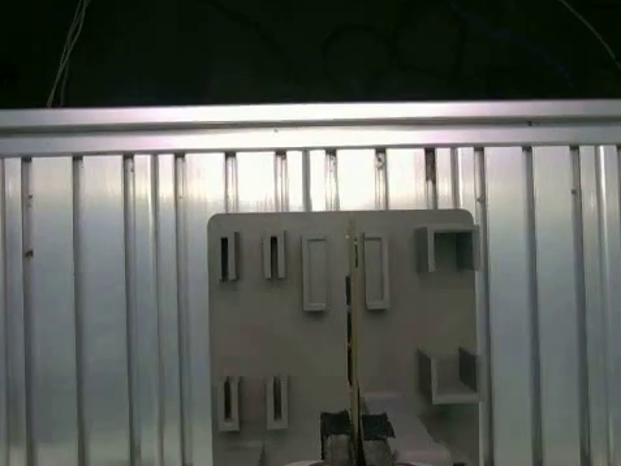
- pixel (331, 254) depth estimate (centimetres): 39.8
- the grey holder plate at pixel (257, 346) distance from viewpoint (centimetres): 39.6
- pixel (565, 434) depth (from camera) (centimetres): 40.4
